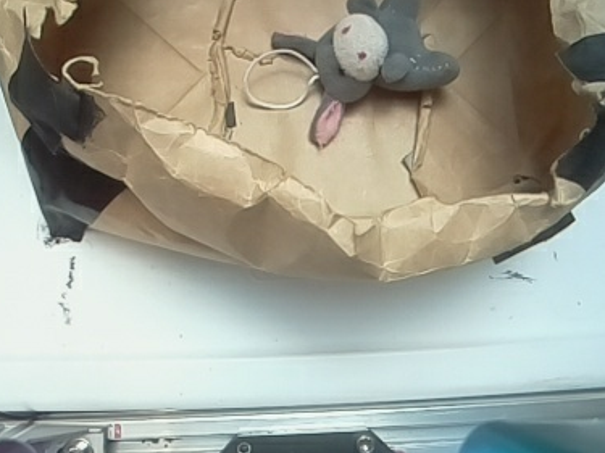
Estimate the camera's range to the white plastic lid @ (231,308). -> 27.1 cm.
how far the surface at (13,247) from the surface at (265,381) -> 15.1 cm.
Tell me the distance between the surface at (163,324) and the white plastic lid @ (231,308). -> 3.6 cm.
